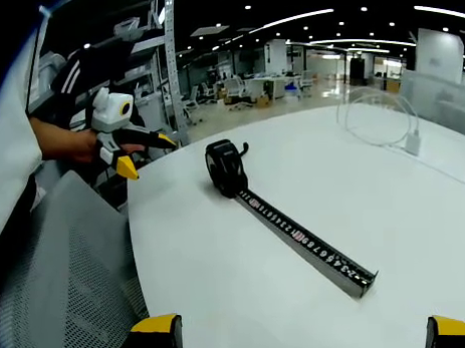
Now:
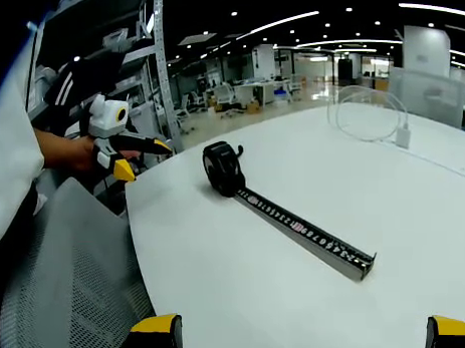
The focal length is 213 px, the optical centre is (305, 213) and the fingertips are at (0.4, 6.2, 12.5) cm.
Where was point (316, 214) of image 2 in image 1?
[316, 222]
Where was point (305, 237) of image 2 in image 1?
[306, 247]
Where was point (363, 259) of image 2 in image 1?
[364, 276]
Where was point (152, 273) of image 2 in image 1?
[148, 272]
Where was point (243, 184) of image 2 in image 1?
[245, 185]
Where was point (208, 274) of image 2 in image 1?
[204, 278]
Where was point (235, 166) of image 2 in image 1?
[238, 166]
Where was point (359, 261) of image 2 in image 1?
[359, 277]
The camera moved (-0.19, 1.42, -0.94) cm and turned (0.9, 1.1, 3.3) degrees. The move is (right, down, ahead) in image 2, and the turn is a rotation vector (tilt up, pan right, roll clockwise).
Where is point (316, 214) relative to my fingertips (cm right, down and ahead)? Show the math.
Same point in image 1: (316, 222)
Lens distortion: small
Corrected for the turn = (316, 222) rotated by (-0.9, -1.1, -3.3) degrees = (313, 225)
Parallax in y = 225 − 214 = 11 px
Pixels from centre = 225 − 213 = 12 px
Depth = (focal length × move down − pixels from centre × move ahead) ÷ parallax = (213 × 1.42 − 12 × (-0.94)) ÷ 11 = (302.46 − (-11.28)) ÷ 11 = 313.74 ÷ 11 = 28.5 cm
Right of the camera = (x − centre x) × depth ÷ focal length = (316 − 305) × 28.5 ÷ 213 = 1.5 cm
Down from the camera = (y − centre y) × depth ÷ focal length = (214 − 213) × 28.5 ÷ 213 = 0.1 cm
From the fingertips = (right, down, depth) − fingertips = (1.5, 0.1, 28.5) − (0.4, 6.2, 12.5) = (1.1, -6.1, 16.0) cm
Between the fingers? no
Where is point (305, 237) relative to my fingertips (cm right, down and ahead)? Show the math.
Same point in image 1: (306, 247)
Lens distortion: too large to triangulate
Depth ≈ 24.8 cm
Right of the camera = (x − centre x) × depth ÷ focal length = (305 − 305) × 24.8 ÷ 213 = 0.0 cm
Down from the camera = (y − centre y) × depth ÷ focal length = (237 − 213) × 24.8 ÷ 213 = 2.8 cm
From the fingertips = (right, down, depth) − fingertips = (0.0, 2.8, 24.8) − (0.4, 6.2, 12.5) = (-0.4, -3.4, 12.3) cm
Between the fingers? no
